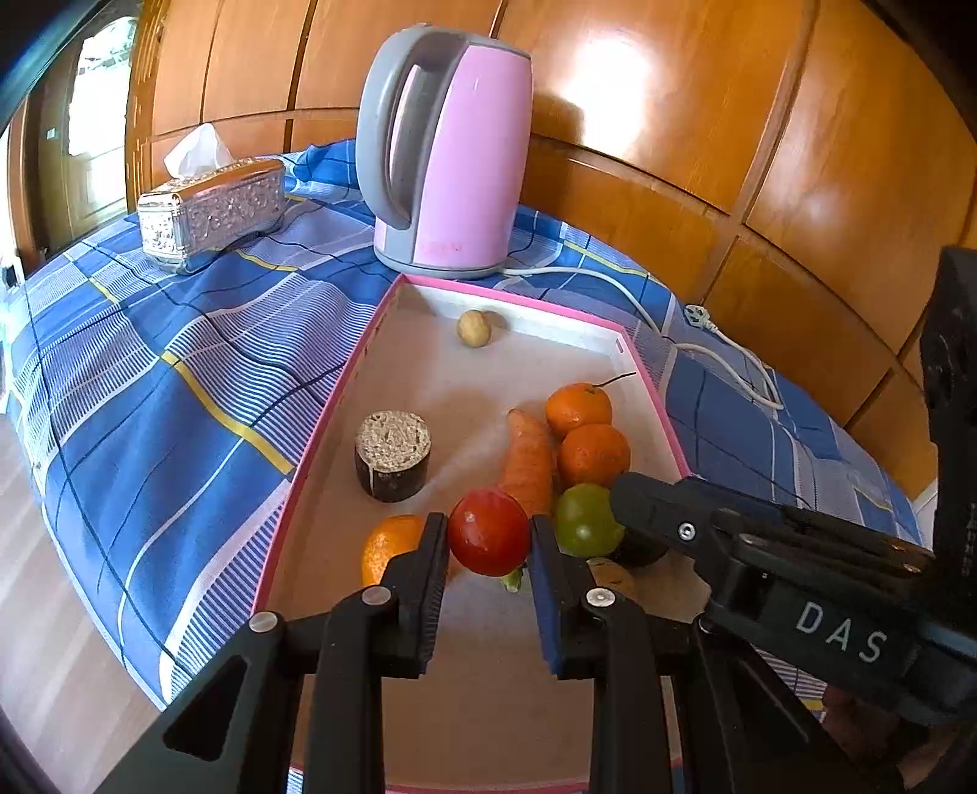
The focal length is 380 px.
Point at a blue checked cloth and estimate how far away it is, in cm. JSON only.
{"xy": [184, 379], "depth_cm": 17.4}
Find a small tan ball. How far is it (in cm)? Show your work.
Location: (474, 328)
Opposite edges: (465, 312), (482, 346)
Size in pixels = sqrt((482 - 465)^2 + (346 - 312)^2) = 38 px
Actual size: about 2.6 cm
Depth = focal length * actual size / size in pixels = 380 * 2.6 / 38 = 26.0 cm
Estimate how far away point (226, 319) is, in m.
0.23
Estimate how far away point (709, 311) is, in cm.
44.2
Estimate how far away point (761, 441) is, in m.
0.28
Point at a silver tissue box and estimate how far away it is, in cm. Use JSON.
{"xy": [211, 211], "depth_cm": 26.3}
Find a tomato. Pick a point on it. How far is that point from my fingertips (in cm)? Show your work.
Where the fingertips would meet: pixel (484, 523), depth: about 13.1 cm
Tomato: pixel (489, 532), depth: about 10.4 cm
Ahead = object depth - fingertip depth = 10.4 - 13.1 = -2.7 cm
Right of the fingertips: about 0.2 cm
Down from the fingertips: about -0.4 cm
Straight-line distance = sqrt(ahead^2 + right^2 + down^2) = sqrt((-2.7)^2 + 0.2^2 + (-0.4)^2) = 2.7 cm
